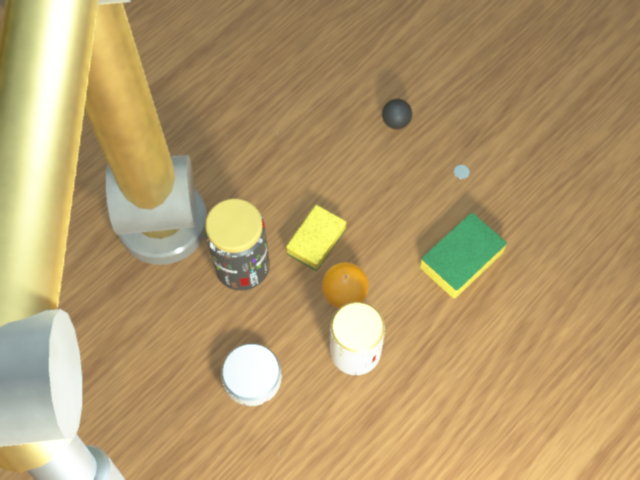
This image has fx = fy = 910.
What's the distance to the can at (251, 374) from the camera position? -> About 1.29 metres.
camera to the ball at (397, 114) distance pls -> About 1.46 metres.
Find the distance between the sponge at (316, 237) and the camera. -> About 1.39 metres.
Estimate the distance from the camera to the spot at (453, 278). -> About 1.35 metres.
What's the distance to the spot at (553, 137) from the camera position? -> About 1.50 metres.
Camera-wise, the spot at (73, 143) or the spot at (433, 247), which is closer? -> The spot at (73, 143).
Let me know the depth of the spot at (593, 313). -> About 1.37 metres.
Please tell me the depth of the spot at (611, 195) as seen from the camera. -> About 1.45 metres.
